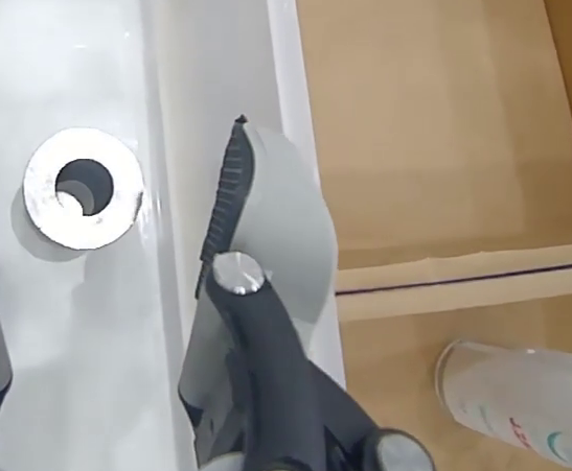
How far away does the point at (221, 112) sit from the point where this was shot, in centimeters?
Estimated at 16.0cm.
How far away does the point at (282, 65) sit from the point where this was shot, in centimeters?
Estimated at 12.5cm.
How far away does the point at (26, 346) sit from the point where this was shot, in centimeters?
Estimated at 18.0cm.
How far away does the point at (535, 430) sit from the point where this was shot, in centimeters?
Estimated at 21.7cm.
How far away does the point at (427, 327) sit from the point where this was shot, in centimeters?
Estimated at 26.0cm.
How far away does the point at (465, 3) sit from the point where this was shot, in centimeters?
Estimated at 28.2cm.
